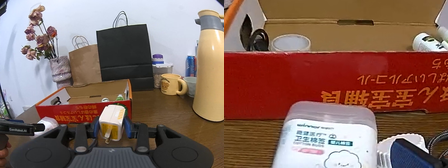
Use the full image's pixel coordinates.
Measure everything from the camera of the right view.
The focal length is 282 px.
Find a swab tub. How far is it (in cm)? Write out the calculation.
Pixel: (324, 162)
Edge pixels: (273, 158), (377, 165)
Span in the image = sqrt((377 - 273)^2 + (165 - 158)^2) = 104 px
Physical span ≈ 6.3 cm
Distance from the camera = focal length * physical span / span in the image = 282 * 6.3 / 104 = 17.1 cm
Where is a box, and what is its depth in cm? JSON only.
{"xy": [372, 80], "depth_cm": 23.0}
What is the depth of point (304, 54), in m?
0.21
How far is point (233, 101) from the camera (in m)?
0.24
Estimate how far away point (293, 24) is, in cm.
44.3
